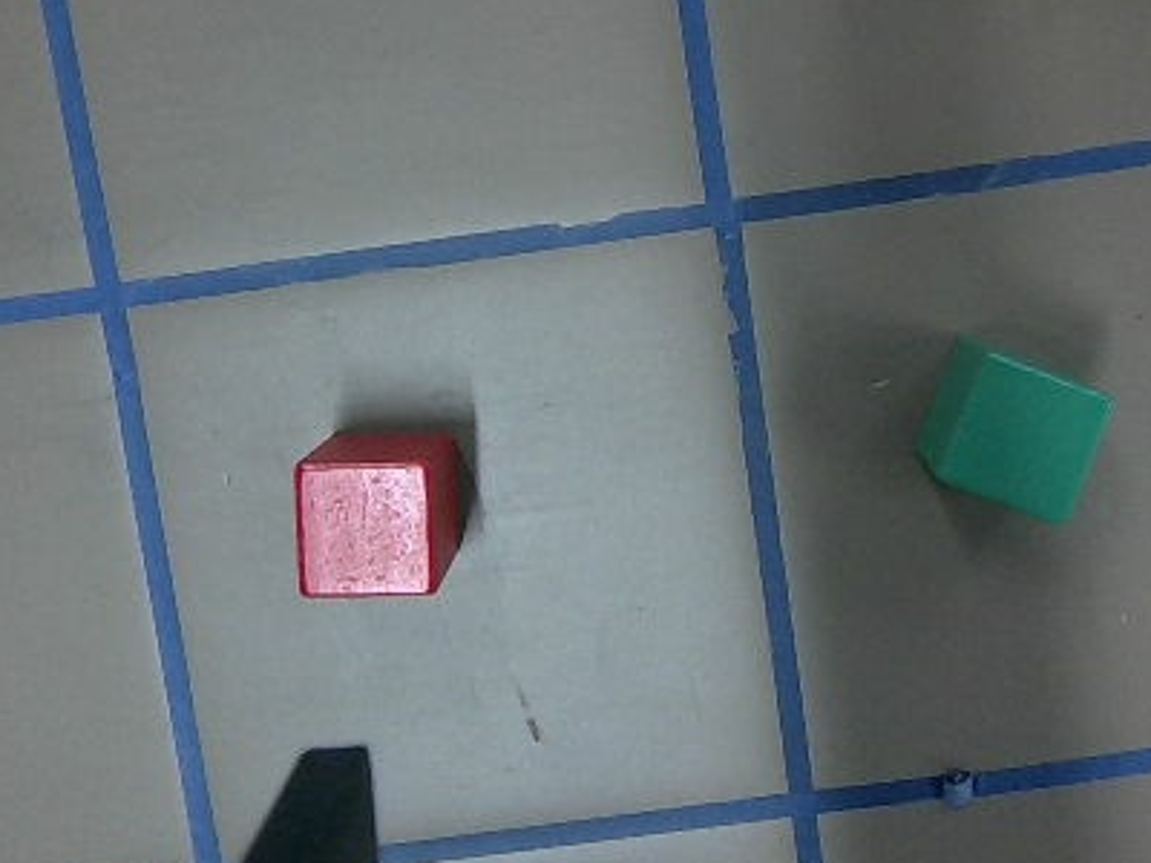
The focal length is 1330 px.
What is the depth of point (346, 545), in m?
0.474
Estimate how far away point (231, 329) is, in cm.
51.6
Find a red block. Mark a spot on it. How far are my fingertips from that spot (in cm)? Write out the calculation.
Where the fingertips would meet: at (770, 768), depth ≈ 16.0 cm
Red block: at (381, 516), depth ≈ 47.4 cm
Forward = object depth - fingertip depth = 47.4 - 16.0 = 31.4 cm
Right of the fingertips ≈ -11.4 cm
Down from the fingertips ≈ 2.3 cm
Total distance = sqrt(forward^2 + right^2 + down^2) = sqrt(31.4^2 + (-11.4)^2 + 2.3^2) = 33.5 cm
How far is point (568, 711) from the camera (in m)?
0.530
